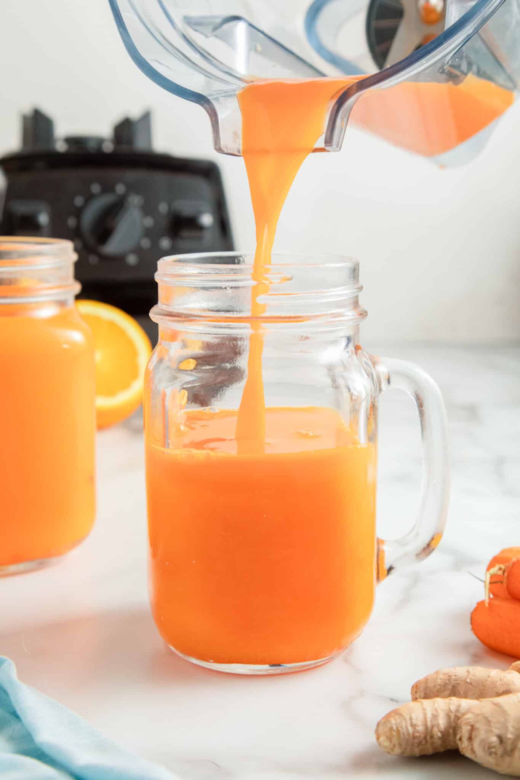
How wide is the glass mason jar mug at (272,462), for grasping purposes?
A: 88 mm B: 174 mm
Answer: A
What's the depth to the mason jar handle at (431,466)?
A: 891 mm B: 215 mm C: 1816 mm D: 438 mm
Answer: D
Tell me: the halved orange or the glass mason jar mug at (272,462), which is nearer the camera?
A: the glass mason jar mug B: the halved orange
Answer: A
